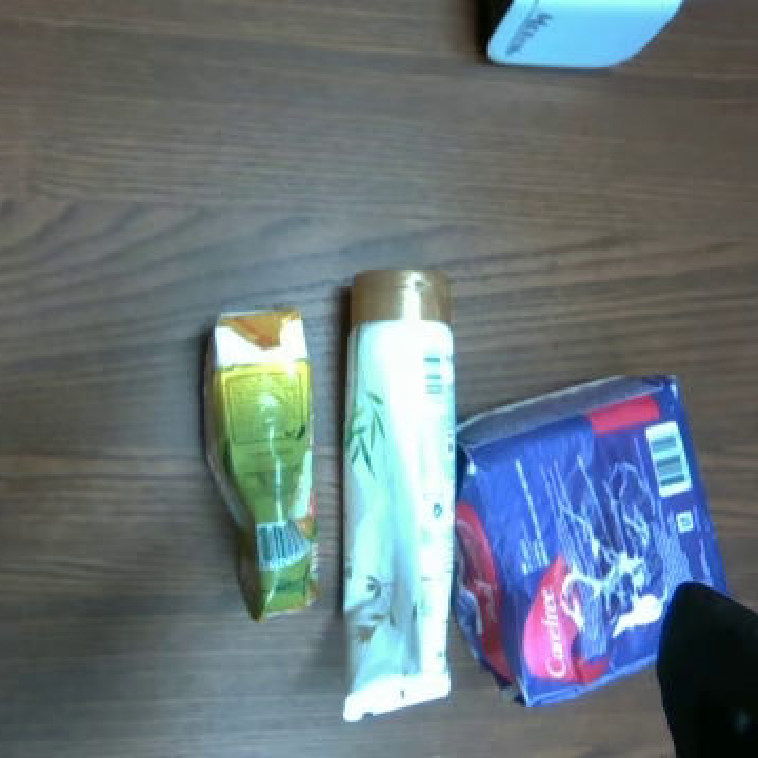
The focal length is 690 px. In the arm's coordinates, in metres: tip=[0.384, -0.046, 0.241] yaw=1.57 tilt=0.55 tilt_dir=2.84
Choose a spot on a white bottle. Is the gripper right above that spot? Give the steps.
White bottle: pixel (399, 403)
Spot straight below the gripper: (196, 483)
Error right in the picture: about 0.086 m
Error up in the picture: about 0.039 m
Picture right, in the arm's axes = (cos(yaw), sin(yaw)) = (cos(1.57), sin(1.57)) = (0.001, 1.000)
Picture up, in the arm's axes = (-sin(yaw), cos(yaw)) = (-1.000, 0.001)
Move = error right * picture right + error up * picture up = 0.086 * (0.001, 1.000) + 0.039 * (-1.000, 0.001) = (-0.039, 0.086) m
Goal = tip + move = (0.384, -0.046) + (-0.039, 0.086) = (0.345, 0.040) m
Distance to move = sqrt((-0.039)^2 + 0.086^2) = 0.094 m
Lined up (within 0.02 m)? 0.094 >= 0.02, so no
